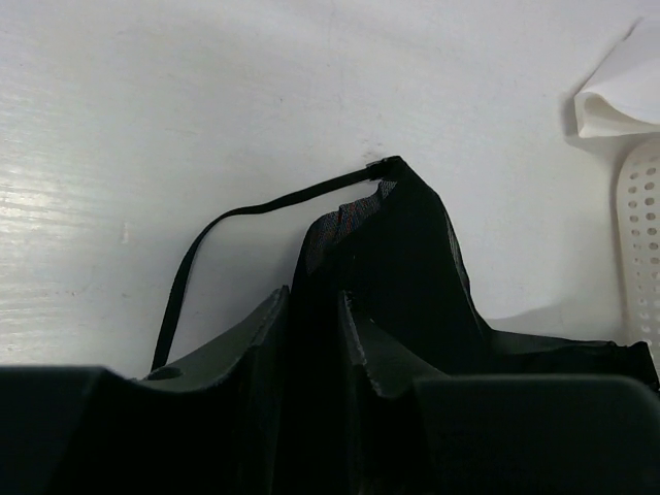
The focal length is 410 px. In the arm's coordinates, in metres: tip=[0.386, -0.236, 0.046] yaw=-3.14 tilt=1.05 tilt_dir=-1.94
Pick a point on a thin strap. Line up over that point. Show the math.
Thin strap: at (376, 170)
Going straight down, the gripper lands at: (276, 293)
Gap right in the picture ≈ 0.052 m
Gap up in the picture ≈ 0.062 m
Picture right, in the arm's axes = (cos(yaw), sin(yaw)) = (cos(-3.14), sin(-3.14)) = (-1.000, -0.002)
Picture up, in the arm's axes = (-sin(yaw), cos(yaw)) = (0.002, -1.000)
Move = gap right · picture right + gap up · picture up = 0.052 · (-1.000, -0.002) + 0.062 · (0.002, -1.000) = (-0.052, -0.062) m
Target = tip + move = (0.386, -0.236) + (-0.052, -0.062) = (0.334, -0.298) m
Distance to move = √((-0.052)² + (-0.062)²) = 0.081 m
Already lined up (within 0.02 m)? 0.081 ≥ 0.02, so no
